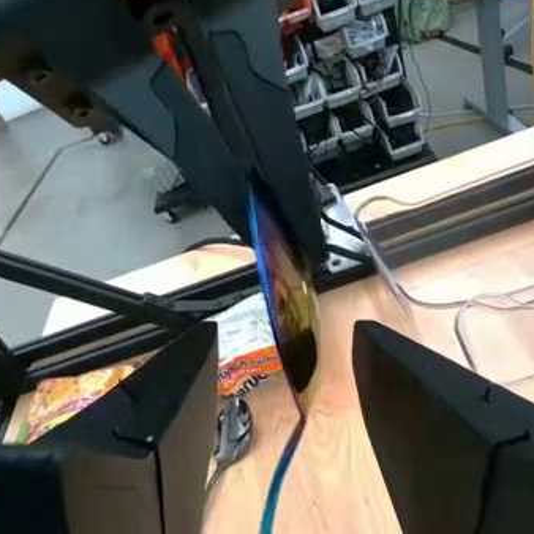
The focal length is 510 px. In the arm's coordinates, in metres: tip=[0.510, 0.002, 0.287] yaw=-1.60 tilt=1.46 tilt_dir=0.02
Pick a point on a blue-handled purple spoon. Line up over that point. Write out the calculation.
Blue-handled purple spoon: pixel (283, 307)
Going straight down, the gripper lands at: (283, 339)
Gap right in the image ≈ 0.003 m
Gap up in the image ≈ 0.002 m
Image right, in the arm's axes = (cos(yaw), sin(yaw)) = (cos(-1.60), sin(-1.60)) = (-0.029, -1.000)
Image up, in the arm's axes = (-sin(yaw), cos(yaw)) = (1.000, -0.029)
Move = gap right × image right + gap up × image up = 0.003 × (-0.029, -1.000) + 0.002 × (1.000, -0.029) = (0.002, -0.003) m
Goal = tip + move = (0.510, 0.002) + (0.002, -0.003) = (0.512, -0.001) m
Distance to move = √(0.002² + (-0.003)²) = 0.004 m
Lined up to begin with (within 0.02 m)? 0.004 < 0.02, so yes
